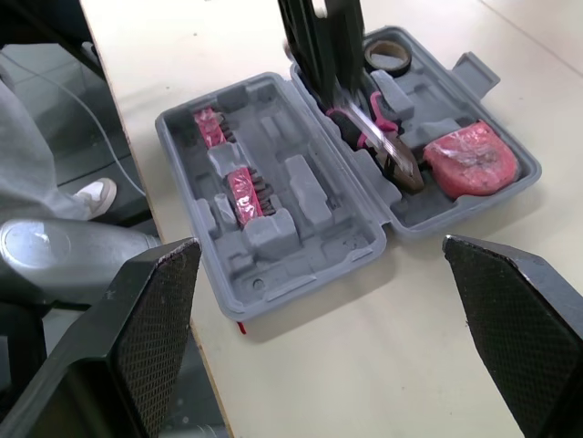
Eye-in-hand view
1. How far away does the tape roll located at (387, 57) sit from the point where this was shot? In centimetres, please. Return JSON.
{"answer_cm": 33.4}
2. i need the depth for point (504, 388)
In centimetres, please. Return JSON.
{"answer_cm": 7.5}
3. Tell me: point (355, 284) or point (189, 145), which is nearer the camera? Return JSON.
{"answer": "point (355, 284)"}
